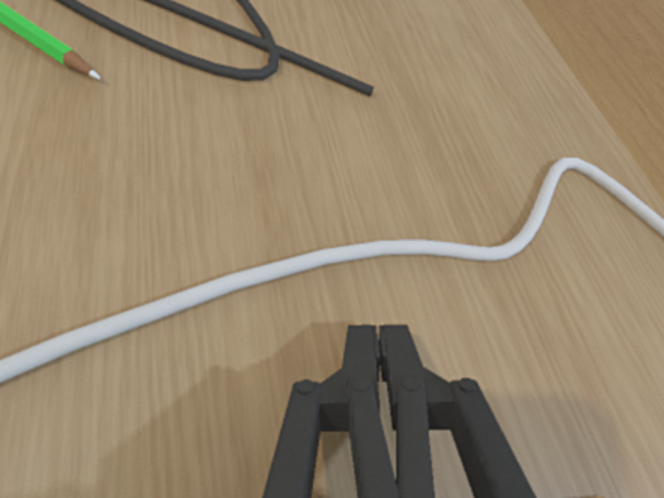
If I'm looking through this camera, how far away is the point at 197,349?
A. 14 centimetres
B. 7 centimetres
C. 27 centimetres
D. 4 centimetres
=> A
What's the length of the vector from the pencil at 24,27 to the point at 277,298?
A. 36 centimetres
B. 8 centimetres
C. 76 centimetres
D. 17 centimetres
=> D
the camera and the pencil at 24,27 less than 10 centimetres apart?
A. Yes
B. No
=> B
